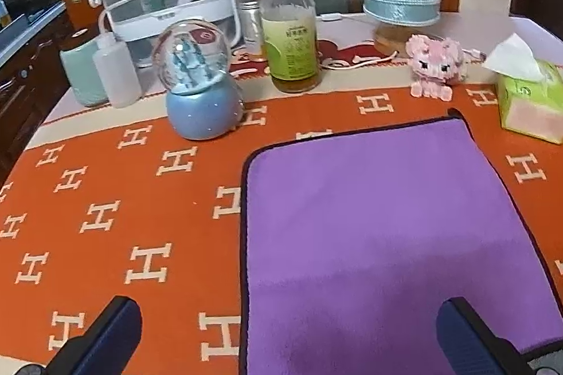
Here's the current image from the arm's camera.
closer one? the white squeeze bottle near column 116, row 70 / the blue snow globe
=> The blue snow globe.
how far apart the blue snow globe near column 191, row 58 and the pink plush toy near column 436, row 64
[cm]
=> Around 31.9 cm.
